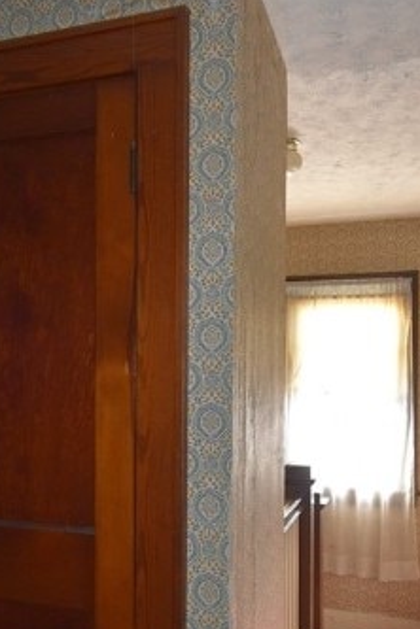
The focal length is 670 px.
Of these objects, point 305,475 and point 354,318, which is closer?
point 305,475

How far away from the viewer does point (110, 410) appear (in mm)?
1591

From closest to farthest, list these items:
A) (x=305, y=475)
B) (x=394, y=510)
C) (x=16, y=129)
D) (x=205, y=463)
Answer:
(x=205, y=463) → (x=16, y=129) → (x=305, y=475) → (x=394, y=510)

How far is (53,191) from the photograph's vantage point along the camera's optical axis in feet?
5.68

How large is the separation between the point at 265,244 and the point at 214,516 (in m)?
0.82

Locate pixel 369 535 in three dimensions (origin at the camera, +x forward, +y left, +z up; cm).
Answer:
(437, -106, -149)

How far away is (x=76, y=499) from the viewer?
1.62 m

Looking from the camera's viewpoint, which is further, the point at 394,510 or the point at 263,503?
the point at 394,510

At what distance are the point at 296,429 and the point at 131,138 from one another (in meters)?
3.32

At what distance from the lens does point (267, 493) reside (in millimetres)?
1946

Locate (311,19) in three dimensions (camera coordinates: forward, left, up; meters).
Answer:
(2.09, -0.30, 0.86)

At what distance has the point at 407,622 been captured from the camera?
13.9 ft

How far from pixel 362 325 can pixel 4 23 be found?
329 cm

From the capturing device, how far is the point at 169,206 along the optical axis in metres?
1.57

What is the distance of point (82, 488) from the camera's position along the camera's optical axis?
5.31 ft

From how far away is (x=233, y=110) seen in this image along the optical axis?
5.14 ft

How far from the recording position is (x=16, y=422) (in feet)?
5.58

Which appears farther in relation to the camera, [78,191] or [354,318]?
[354,318]

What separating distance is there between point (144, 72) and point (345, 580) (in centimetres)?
387

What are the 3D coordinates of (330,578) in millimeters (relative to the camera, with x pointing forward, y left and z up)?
(4504, -830, -1846)

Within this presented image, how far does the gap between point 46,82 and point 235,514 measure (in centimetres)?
116

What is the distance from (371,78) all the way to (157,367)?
1.51m

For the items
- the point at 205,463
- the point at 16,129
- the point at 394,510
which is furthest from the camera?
the point at 394,510
